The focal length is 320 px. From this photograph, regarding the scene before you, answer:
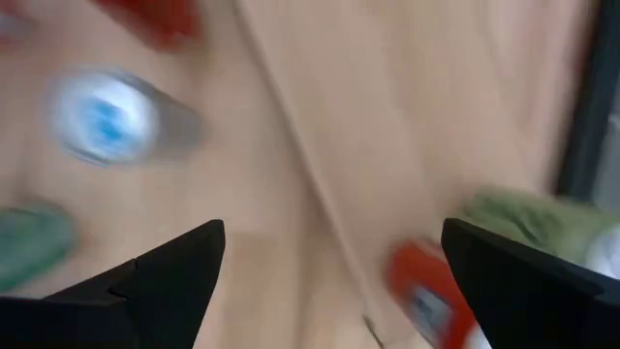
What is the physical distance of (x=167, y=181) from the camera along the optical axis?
0.30m

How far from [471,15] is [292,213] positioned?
0.24m

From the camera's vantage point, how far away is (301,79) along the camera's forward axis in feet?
0.86

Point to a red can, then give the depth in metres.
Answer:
[425,290], 0.238 metres

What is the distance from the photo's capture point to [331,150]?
0.893 ft

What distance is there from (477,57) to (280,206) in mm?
228

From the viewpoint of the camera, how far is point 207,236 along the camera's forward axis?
0.09 metres

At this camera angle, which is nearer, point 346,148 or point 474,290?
point 474,290

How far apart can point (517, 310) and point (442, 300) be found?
0.16m

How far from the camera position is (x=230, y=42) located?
29.6 centimetres

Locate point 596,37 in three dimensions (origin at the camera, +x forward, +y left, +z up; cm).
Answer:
(33.7, -31.1, 15.0)

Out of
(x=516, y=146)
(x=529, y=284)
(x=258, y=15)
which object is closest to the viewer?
(x=529, y=284)

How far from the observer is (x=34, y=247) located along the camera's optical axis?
0.797 feet

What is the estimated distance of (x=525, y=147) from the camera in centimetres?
29.3

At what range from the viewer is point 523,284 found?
72 mm

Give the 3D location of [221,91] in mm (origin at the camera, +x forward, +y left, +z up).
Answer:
(299, 83, 81)

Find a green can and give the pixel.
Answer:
(529, 228)

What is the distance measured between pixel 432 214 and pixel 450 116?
0.09 metres

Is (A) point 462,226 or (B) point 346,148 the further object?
(B) point 346,148
